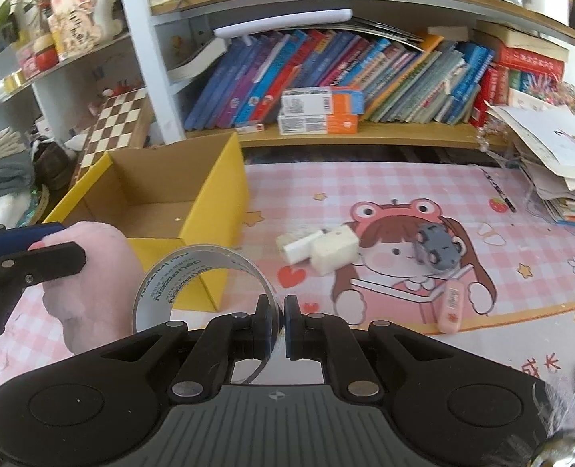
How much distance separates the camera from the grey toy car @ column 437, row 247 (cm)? Estimated at 30.6cm.
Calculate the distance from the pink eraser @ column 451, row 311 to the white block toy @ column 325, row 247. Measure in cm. Around 15.6cm.
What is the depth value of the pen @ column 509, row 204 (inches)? 15.6in or so.
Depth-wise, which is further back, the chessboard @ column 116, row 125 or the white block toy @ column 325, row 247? The chessboard, by depth.
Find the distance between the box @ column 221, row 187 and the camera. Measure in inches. Roughly 13.4in from the viewpoint.
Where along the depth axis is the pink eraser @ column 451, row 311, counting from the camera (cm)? About 26.9cm from the camera.
